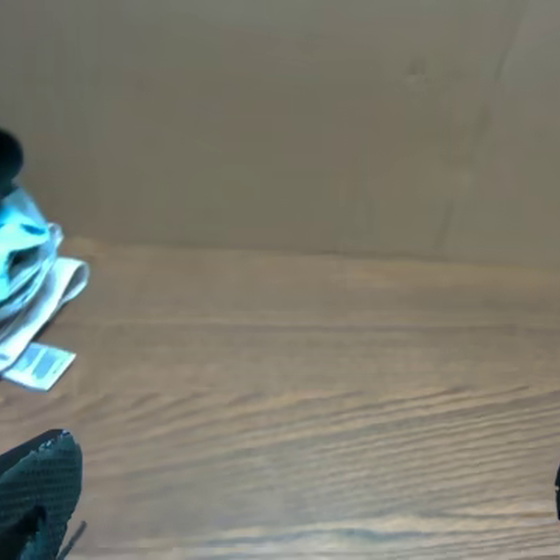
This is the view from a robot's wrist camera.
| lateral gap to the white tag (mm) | left by 213 |
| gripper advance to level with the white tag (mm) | 239 |
